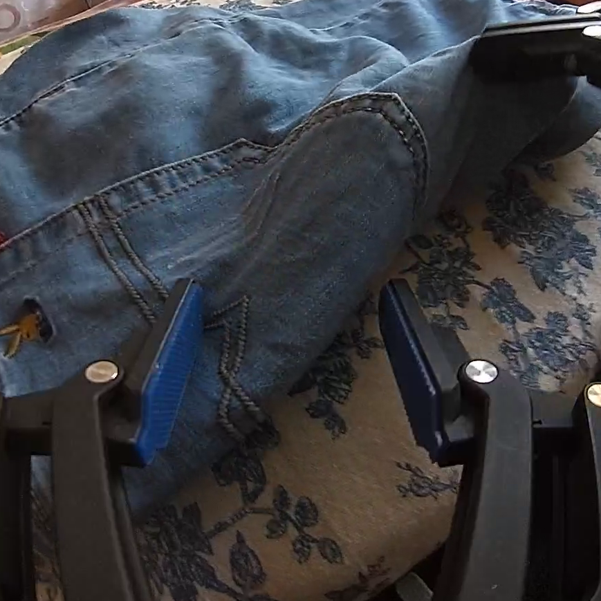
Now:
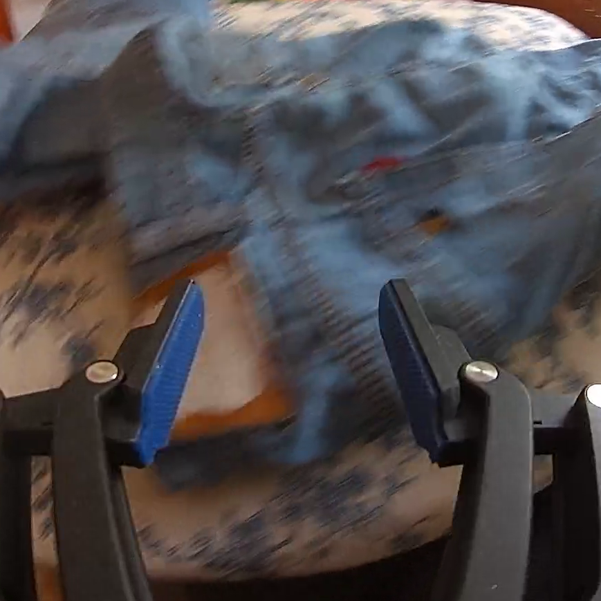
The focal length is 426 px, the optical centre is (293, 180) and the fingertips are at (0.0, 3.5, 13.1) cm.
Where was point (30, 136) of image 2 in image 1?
out of view
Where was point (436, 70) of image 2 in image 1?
[82, 82]
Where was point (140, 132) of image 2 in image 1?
out of view
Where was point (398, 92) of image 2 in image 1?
[22, 134]
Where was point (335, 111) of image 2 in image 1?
out of view
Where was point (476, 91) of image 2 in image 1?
[121, 99]
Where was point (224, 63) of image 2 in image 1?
out of view
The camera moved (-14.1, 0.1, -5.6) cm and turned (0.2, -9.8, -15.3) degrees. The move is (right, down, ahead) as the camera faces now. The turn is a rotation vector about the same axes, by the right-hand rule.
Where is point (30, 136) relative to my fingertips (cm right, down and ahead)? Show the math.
In image 1: out of view, so can't triangulate
Estimated depth ≈ 19.3 cm
Right of the camera ≈ -13.8 cm
Down from the camera ≈ -2.3 cm
Offset = (right, down, depth) - fingertips = (-13.8, -2.3, 19.3) - (0.0, 3.5, 13.1) = (-13.8, -5.8, 6.2) cm
Would the fingertips close on that exact spot? no
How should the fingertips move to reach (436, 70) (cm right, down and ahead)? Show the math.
In image 1: (82, 82)
Lens distortion: too large to triangulate
Estimated depth ≈ 24.5 cm
Right of the camera ≈ 8.8 cm
Down from the camera ≈ -6.8 cm
Offset = (right, down, depth) - fingertips = (8.8, -6.8, 24.5) - (0.0, 3.5, 13.1) = (8.8, -10.3, 11.4) cm
Would the fingertips close on that exact spot? no
